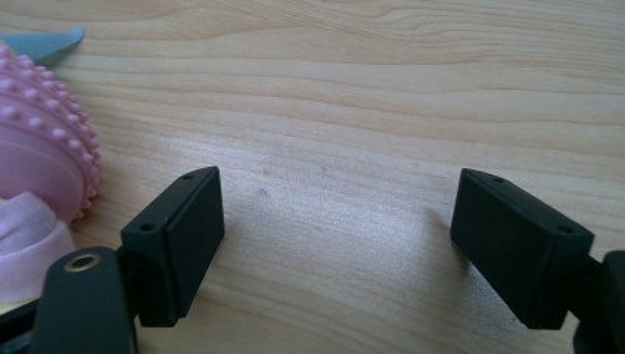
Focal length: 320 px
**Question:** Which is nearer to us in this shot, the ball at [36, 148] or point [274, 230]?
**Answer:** Closer: the ball at [36, 148]

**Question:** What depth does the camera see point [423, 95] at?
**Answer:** Maybe 129 mm.

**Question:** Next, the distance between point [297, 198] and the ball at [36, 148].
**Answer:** It comes to 69 mm.

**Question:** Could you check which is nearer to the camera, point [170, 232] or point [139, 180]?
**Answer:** The nearer one is point [170, 232].

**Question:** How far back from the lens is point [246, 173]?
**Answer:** Depth: 112 mm.

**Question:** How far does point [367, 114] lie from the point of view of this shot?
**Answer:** The depth is 124 mm.

